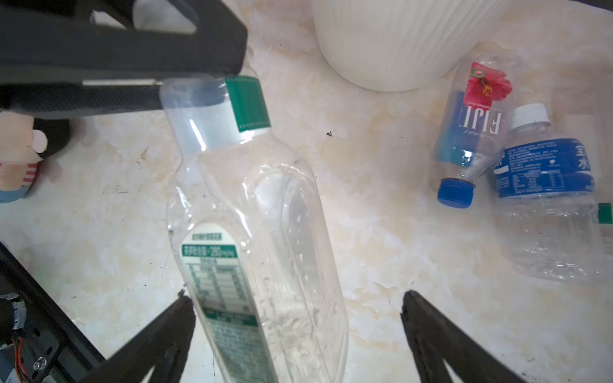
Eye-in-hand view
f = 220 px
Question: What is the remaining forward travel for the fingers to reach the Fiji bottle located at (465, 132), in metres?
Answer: Approximately 0.154 m.

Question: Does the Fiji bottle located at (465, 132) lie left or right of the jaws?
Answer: Right.

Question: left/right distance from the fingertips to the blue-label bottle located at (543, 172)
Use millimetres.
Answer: Right 228 mm.

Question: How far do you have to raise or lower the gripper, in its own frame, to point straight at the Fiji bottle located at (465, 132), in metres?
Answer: Up 0.031 m.

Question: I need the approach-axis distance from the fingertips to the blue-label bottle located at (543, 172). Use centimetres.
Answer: Approximately 11.6 cm.

